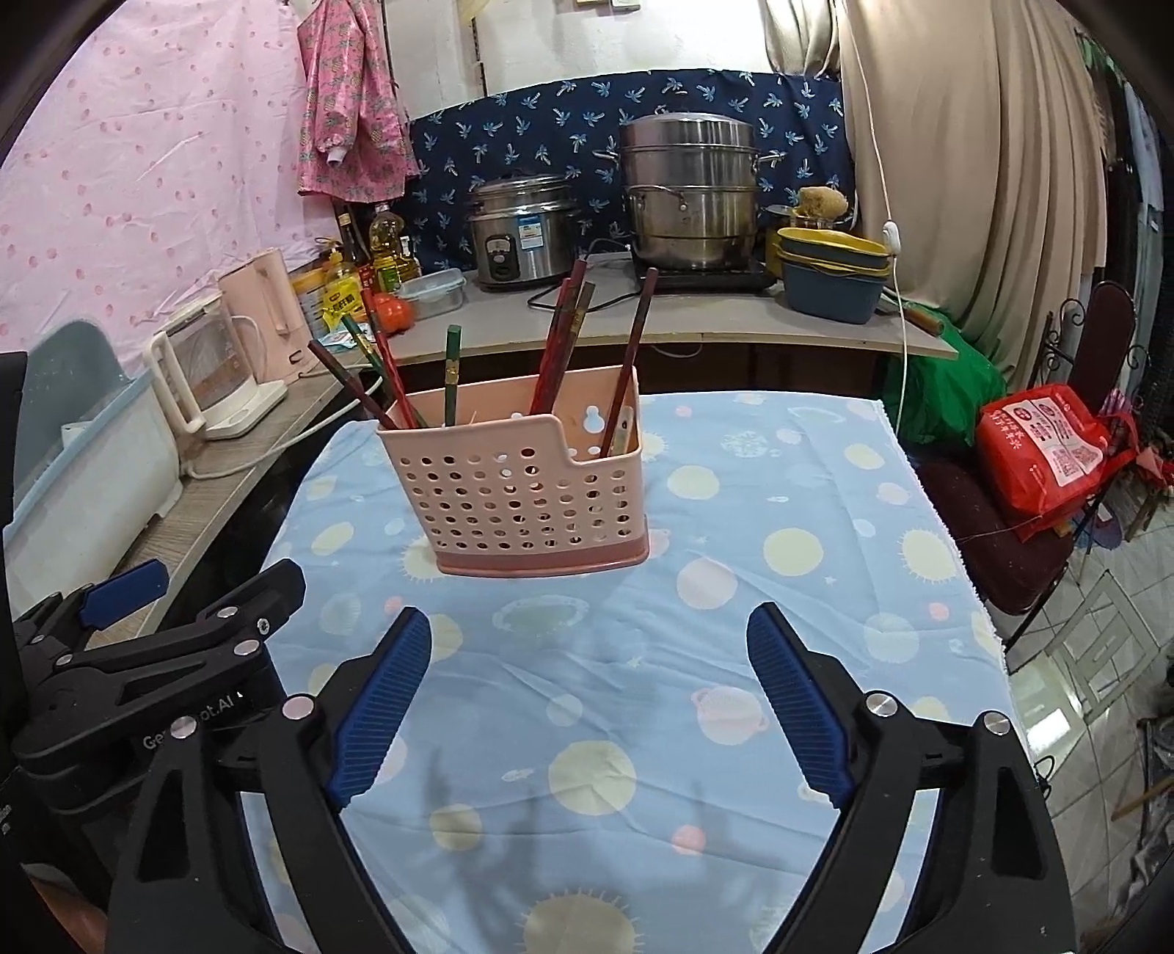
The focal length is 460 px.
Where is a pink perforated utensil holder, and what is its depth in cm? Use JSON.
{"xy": [511, 494], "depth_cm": 32.0}
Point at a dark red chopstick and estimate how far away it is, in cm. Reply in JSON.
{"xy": [320, 352], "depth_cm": 26.3}
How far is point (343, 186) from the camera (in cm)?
87.0
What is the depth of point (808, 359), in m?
0.779
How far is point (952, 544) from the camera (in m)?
0.333
